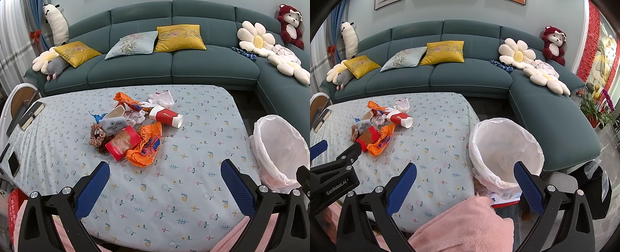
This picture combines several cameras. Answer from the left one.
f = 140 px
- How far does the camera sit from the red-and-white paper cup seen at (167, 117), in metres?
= 0.380
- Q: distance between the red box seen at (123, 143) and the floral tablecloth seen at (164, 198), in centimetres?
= 17.4
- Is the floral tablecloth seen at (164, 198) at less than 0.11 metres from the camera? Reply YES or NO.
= NO
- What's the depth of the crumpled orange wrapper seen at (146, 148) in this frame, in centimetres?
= 36.3
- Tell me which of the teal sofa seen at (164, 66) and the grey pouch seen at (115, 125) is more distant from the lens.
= teal sofa
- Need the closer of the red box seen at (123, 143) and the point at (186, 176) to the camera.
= point at (186, 176)
